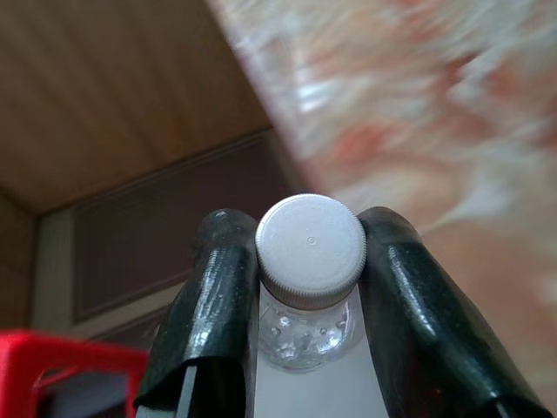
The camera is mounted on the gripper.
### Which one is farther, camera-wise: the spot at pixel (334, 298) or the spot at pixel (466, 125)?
the spot at pixel (466, 125)

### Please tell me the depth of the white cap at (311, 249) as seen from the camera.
8.3 cm

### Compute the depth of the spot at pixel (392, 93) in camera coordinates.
29.1 cm

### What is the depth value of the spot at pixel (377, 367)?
7.9 cm

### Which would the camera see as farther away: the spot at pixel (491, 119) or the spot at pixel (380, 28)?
the spot at pixel (380, 28)

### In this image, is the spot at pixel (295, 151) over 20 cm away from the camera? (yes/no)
yes

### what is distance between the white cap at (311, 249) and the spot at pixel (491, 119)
23.9 cm

